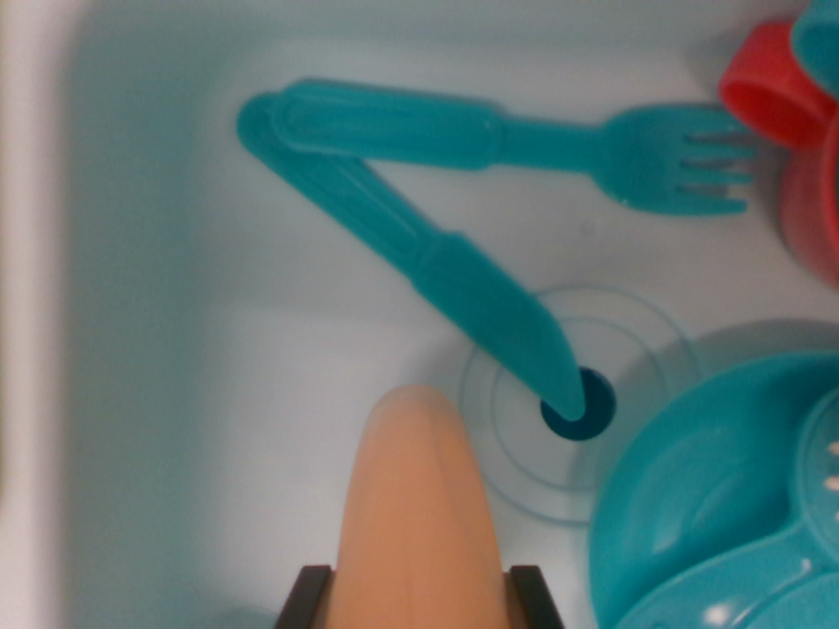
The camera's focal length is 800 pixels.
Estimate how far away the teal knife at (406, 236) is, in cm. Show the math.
Physical span: about 10.4 cm
Opposite edges: (249, 102), (583, 387)
Span in pixels = sqrt((583 - 249)^2 + (387 - 102)^2) = 439 px
Distance from the camera = focal length * physical span / span in pixels = 800 * 10.4 / 439 = 19.0 cm
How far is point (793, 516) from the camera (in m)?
0.172
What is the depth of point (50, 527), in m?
0.140
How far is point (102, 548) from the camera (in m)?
0.155
